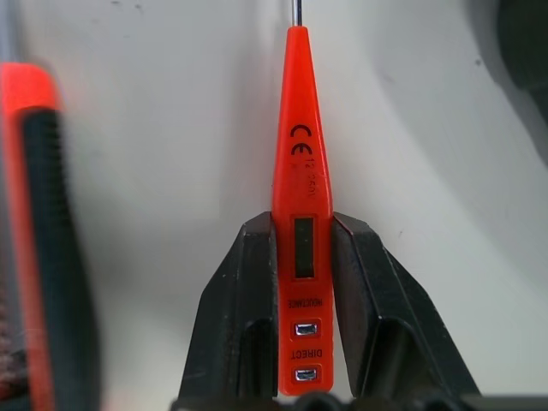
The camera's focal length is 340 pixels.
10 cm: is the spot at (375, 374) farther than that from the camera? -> Nope.
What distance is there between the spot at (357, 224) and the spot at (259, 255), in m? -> 0.029
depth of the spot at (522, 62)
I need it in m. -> 0.094
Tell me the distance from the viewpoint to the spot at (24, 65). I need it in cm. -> 8.8
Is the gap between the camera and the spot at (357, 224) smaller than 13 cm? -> Yep.
